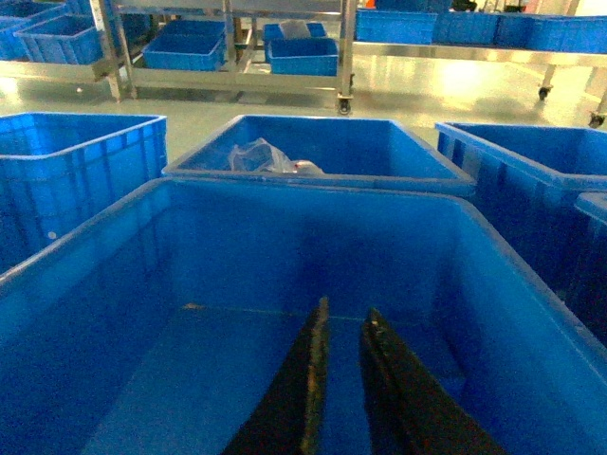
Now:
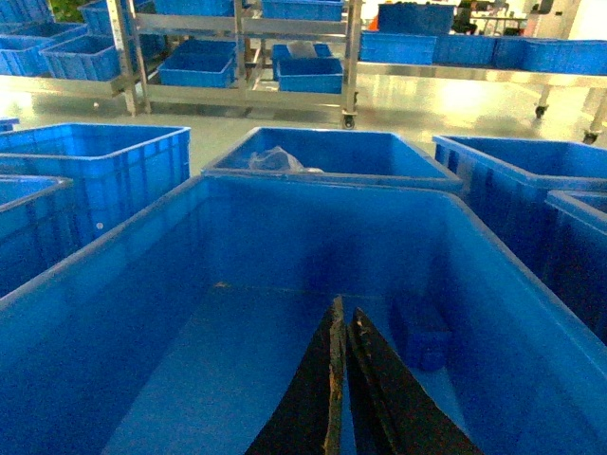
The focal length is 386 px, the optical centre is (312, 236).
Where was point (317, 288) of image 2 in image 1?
[303, 310]
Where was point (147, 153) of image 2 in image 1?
[110, 147]
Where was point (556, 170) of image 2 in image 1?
[569, 160]
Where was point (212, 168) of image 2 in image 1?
[176, 169]
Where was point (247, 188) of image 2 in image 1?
[216, 194]
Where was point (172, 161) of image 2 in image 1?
[144, 155]
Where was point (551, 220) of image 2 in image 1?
[580, 228]
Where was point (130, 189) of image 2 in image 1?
[90, 190]
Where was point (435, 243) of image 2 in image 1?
[444, 260]
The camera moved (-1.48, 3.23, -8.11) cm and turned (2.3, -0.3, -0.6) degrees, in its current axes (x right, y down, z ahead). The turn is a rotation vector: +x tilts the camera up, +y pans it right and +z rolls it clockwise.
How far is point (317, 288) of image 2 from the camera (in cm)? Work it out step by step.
Same point in image 1: (303, 310)
Lens distortion: small
Without the rotation = (303, 310) rotated by (-2.3, 0.3, 0.6) degrees = (304, 326)
Disparity in y = 326 - 288 = 38 px
Pixels from centre = 326 - 236 = 90 px
Depth = (focal length * move down - pixels from centre * move ahead) / disparity = (386 * 3.23 - 90 * (-8.11)) / 38 = (1246.78 - (-729.9)) / 38 = 1976.68 / 38 = 52.0 cm
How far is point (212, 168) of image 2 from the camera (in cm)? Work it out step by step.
Same point in image 1: (176, 169)
Lens distortion: small
Without the rotation = (176, 169) rotated by (-2.3, 0.3, 0.6) degrees = (180, 184)
Disparity in x = 180 - 212 = -32 px
Pixels from centre = 180 - 312 = -132 px
Depth = (focal length * move right - pixels from centre * move ahead) / disparity = (386 * (-1.48) - (-132) * (-8.11)) / (-32) = (-571.28 - 1070.52) / (-32) = -1641.8 / (-32) = 51.3 cm
